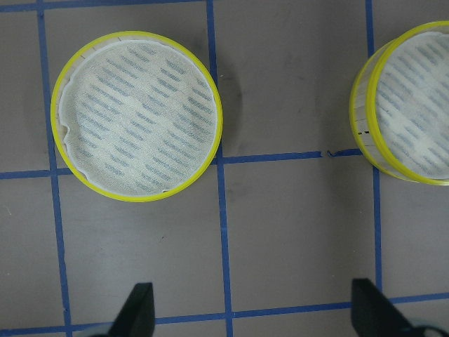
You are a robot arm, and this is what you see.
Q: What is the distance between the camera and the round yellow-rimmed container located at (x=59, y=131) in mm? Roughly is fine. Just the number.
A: 422
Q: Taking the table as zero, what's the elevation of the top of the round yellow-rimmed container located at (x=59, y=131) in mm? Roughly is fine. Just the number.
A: 61
